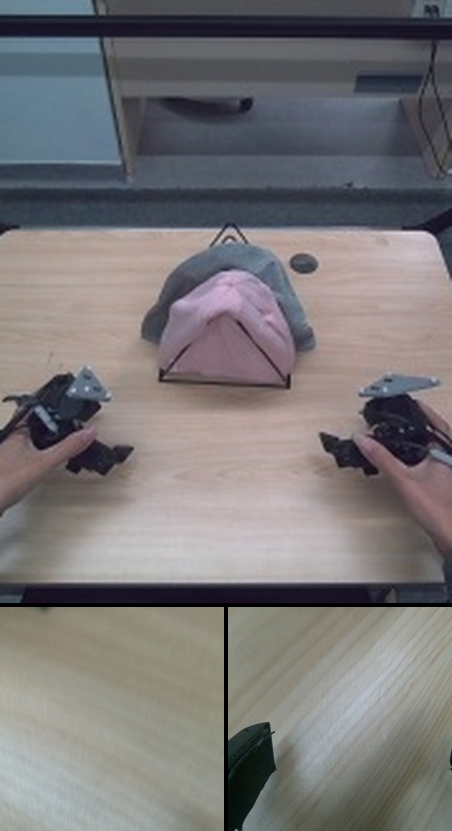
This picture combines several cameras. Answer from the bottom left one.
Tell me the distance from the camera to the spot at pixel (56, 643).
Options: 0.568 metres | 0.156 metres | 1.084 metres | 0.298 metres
0.156 metres
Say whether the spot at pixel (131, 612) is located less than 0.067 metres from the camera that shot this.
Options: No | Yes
No
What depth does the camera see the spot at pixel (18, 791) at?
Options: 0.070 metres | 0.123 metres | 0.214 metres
0.123 metres
